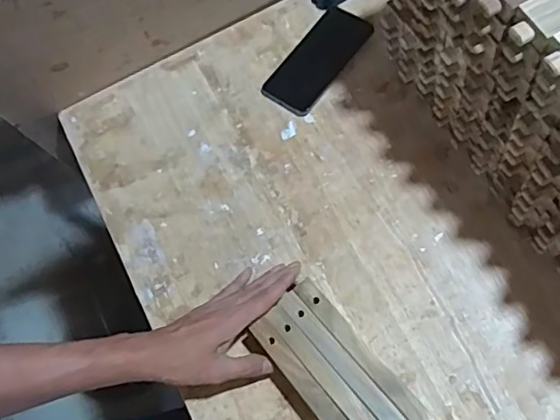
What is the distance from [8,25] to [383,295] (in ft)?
1.574

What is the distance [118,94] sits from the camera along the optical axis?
75.8cm

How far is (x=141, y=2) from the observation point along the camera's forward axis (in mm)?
668

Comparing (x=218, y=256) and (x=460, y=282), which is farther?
(x=218, y=256)

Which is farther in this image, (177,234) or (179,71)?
(179,71)

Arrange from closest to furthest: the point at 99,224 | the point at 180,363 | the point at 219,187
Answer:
1. the point at 180,363
2. the point at 219,187
3. the point at 99,224

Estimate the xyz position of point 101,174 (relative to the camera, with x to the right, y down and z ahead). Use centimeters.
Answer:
(-21.8, -4.4, 71.8)

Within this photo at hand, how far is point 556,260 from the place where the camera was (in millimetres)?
573

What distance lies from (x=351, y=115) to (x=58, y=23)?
0.343 meters

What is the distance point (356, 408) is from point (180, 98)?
0.443 metres

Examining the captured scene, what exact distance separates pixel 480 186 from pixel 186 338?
14.33 inches

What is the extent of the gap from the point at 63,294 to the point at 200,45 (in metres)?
1.003

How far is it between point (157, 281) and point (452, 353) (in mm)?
339

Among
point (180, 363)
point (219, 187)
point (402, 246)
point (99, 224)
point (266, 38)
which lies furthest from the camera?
point (99, 224)

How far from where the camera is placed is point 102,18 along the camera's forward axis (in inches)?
25.99

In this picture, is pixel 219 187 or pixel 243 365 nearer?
pixel 243 365

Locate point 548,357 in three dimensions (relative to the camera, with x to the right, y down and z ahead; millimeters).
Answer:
(278, 153, 547)

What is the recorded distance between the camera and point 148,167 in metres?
0.713

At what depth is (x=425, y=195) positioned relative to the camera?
63.8 cm

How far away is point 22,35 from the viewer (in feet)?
2.046

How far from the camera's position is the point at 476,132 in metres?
0.607

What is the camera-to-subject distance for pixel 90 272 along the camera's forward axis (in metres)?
1.565

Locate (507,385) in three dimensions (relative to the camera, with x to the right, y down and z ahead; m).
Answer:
(0.233, 0.179, 0.544)
